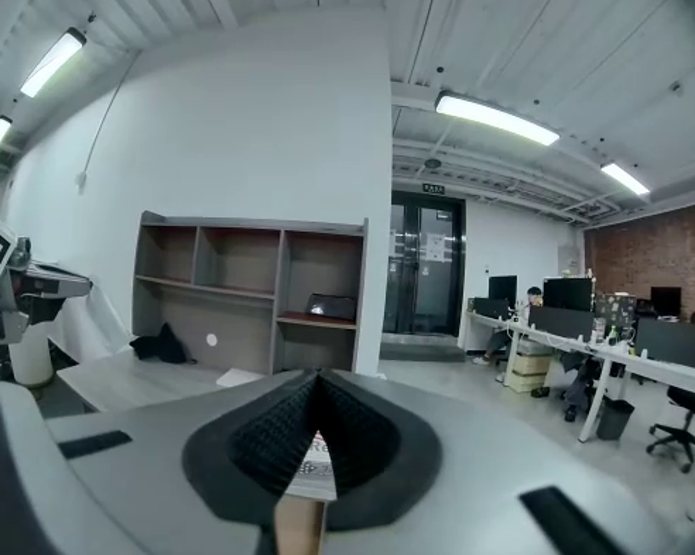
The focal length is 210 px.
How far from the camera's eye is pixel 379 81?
77.0 cm

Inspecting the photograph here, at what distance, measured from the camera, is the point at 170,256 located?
0.733 m

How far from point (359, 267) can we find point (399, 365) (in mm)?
2648

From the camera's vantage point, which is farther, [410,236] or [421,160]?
[410,236]

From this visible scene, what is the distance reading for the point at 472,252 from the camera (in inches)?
136.67

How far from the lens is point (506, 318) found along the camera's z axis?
2481 millimetres

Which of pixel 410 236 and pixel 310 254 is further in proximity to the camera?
pixel 410 236

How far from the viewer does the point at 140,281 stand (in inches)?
24.99

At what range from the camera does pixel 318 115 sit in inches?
29.73

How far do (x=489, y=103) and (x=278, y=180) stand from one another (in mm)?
1670

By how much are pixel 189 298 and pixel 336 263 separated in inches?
24.52

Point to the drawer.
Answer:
(303,535)

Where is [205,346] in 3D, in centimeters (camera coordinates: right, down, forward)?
(-57.4, 29.4, 74.3)

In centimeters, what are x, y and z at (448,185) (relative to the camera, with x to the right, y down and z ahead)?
(154.6, -135.7, 295.4)

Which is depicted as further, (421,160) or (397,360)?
(397,360)

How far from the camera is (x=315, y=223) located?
0.745 m

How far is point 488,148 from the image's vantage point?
223.7 centimetres

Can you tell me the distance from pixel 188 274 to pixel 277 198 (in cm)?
49.0
